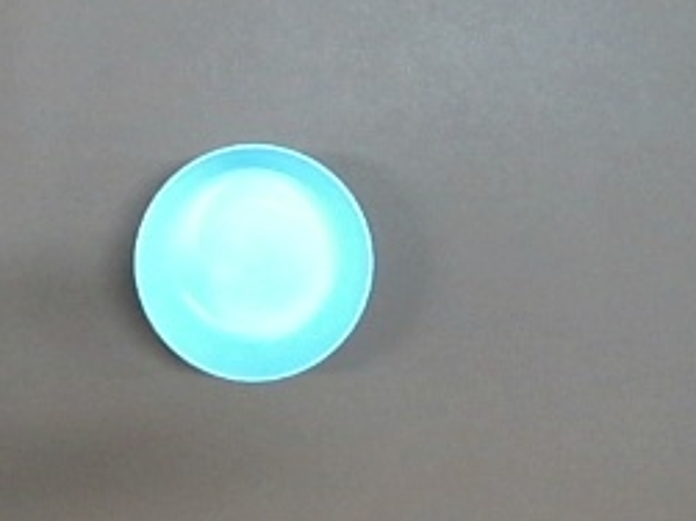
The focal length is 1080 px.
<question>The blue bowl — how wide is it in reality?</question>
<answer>roughly 124mm</answer>
